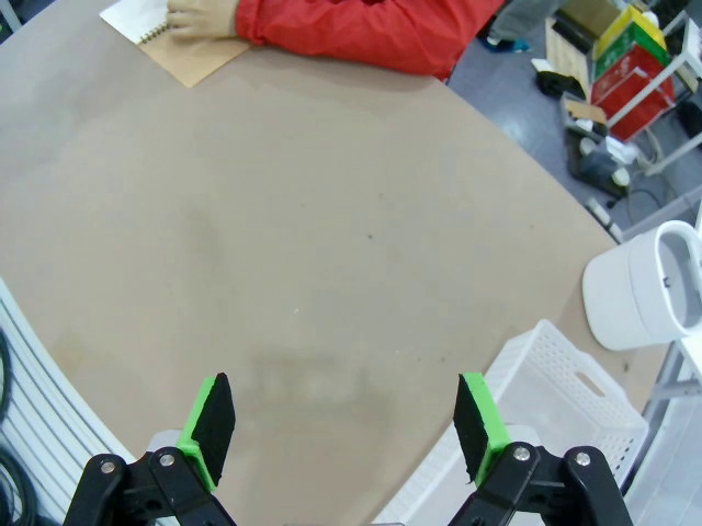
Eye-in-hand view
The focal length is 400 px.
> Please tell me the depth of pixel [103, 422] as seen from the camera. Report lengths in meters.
about 0.337 meters
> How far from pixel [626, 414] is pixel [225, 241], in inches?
about 19.2 inches
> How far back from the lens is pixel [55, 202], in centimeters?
about 38.4 centimeters
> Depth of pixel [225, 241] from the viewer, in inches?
about 16.0 inches
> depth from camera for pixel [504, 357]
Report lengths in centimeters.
about 39.1 centimeters
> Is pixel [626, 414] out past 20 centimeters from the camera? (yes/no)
yes
